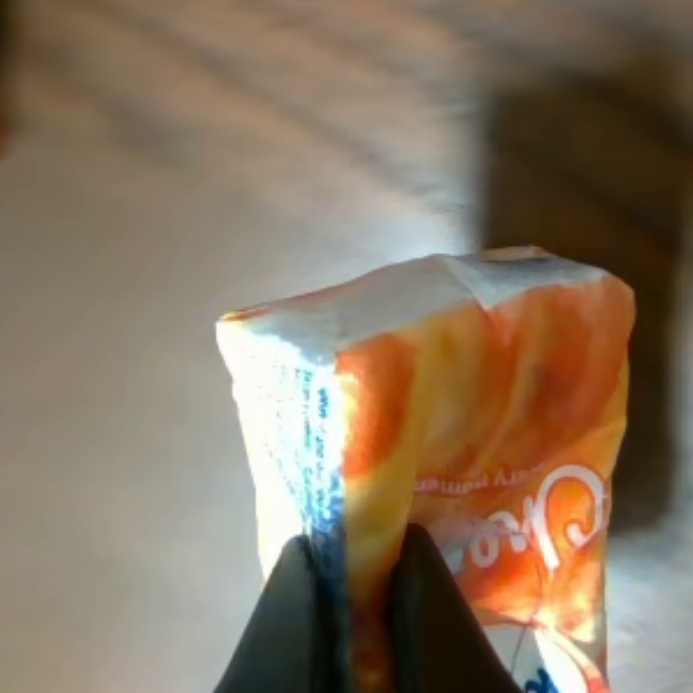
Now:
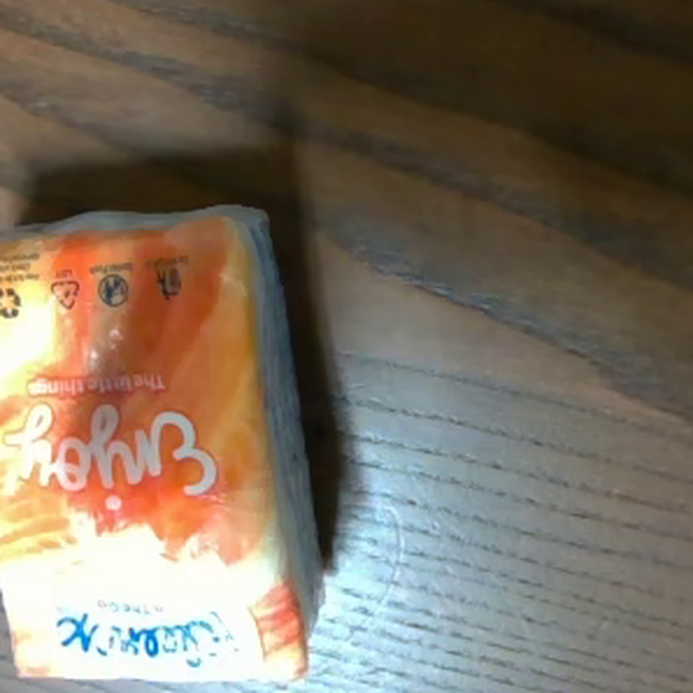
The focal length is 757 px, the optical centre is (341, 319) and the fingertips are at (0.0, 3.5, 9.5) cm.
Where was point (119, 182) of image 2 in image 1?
[531, 203]
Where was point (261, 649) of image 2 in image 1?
out of view
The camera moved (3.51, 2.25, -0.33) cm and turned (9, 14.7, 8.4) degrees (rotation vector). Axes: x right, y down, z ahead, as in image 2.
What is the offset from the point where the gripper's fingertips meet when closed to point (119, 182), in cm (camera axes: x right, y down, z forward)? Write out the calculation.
Match in image 1: (531, 203)
Lens distortion: small
Without the rotation = (531, 203) rotated by (-9, -14.7, -8.4) degrees = (323, 313)
Parallax in x = 323 - 119 = 204 px
Pixels from centre = 323 - 341 = -18 px
Depth = (focal length * move right - pixels from centre * move ahead) / parallax = (757 * 3.51 - (-18) * (-0.33)) / 204 = (2657.07 - 5.94) / 204 = 2651.13 / 204 = 13.0 cm
Right of the camera = (x - centre x) * depth / focal length = (119 - 341) * 13.0 / 757 = -3.8 cm
Down from the camera = (y - centre y) * depth / focal length = (182 - 319) * 13.0 / 757 = -2.4 cm
From the fingertips = (right, down, depth) - fingertips = (-3.8, -2.4, 13.0) - (0.0, 3.5, 9.5) = (-3.8, -5.9, 3.5) cm
Is that point where the fingertips would close? no
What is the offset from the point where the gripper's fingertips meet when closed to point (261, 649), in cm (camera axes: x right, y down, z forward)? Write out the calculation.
Match in image 1: out of view, so can't triangulate
Depth ~ 11.7 cm
Right of the camera = (x - centre x) * depth / focal length = (261 - 341) * 11.7 / 757 = -1.2 cm
Down from the camera = (y - centre y) * depth / focal length = (649 - 319) * 11.7 / 757 = 5.1 cm
From the fingertips = (right, down, depth) - fingertips = (-1.2, 5.1, 11.7) - (0.0, 3.5, 9.5) = (-1.2, 1.6, 2.2) cm
Is that point where the fingertips would close? no
